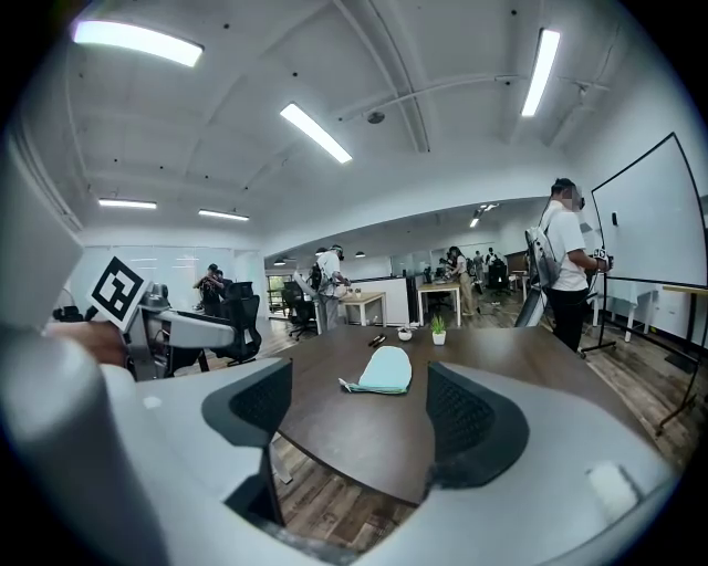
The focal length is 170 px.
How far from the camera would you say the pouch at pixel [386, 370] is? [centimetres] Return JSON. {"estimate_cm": 48.0}
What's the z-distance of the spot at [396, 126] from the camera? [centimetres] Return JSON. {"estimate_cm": 219.5}
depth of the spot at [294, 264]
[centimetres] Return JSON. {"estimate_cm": 602.7}
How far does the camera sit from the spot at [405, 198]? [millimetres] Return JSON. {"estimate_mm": 2893}
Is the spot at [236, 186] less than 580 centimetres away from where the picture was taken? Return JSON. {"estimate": true}
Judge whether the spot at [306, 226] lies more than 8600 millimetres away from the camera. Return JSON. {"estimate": false}
